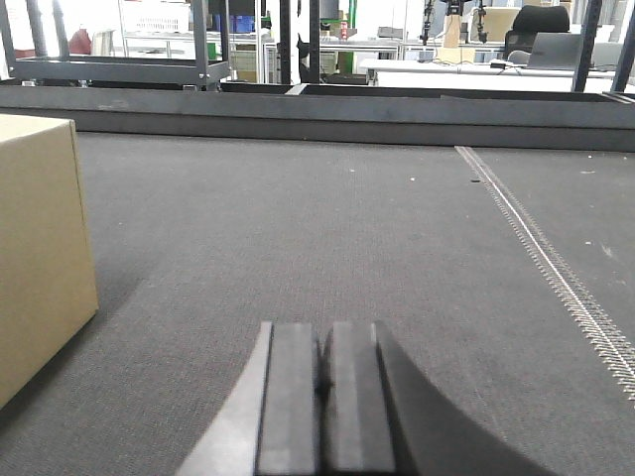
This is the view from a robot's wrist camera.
more remote of the conveyor located at (327, 228) and pixel (422, 423) ... the conveyor located at (327, 228)
pixel (26, 323) to the conveyor located at (327, 228) dist ... 309 millimeters
point-to-point distance pixel (595, 211)–pixel (422, 423) ... 623 millimeters
camera range to pixel (620, 191) ... 680 millimeters
3D dist pixel (136, 416) to pixel (620, 191) ... 670 millimeters
pixel (595, 211) depth value ... 606 millimeters
pixel (511, 174) compared to pixel (7, 152), nearer ... pixel (7, 152)
3D distance between pixel (7, 152) and pixel (511, 174) ... 660 millimeters
